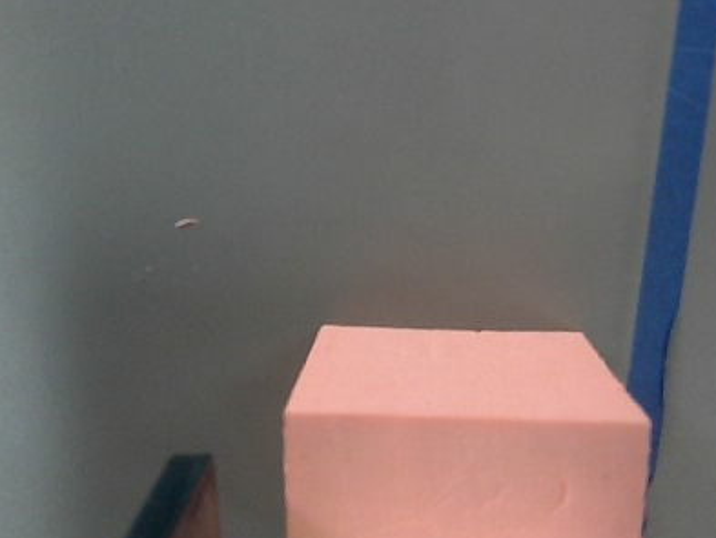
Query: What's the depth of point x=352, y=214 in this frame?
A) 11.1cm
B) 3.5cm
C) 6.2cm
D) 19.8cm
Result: D
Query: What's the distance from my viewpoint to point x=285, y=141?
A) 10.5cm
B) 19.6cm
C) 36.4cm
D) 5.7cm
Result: B
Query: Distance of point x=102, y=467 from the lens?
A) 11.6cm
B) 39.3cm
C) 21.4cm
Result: C
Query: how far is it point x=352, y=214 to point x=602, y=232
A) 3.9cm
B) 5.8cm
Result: B
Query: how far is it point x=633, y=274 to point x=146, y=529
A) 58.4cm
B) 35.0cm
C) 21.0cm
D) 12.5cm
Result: D
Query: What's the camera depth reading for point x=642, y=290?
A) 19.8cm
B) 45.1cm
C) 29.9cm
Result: A
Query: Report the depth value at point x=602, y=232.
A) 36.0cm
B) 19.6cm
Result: B
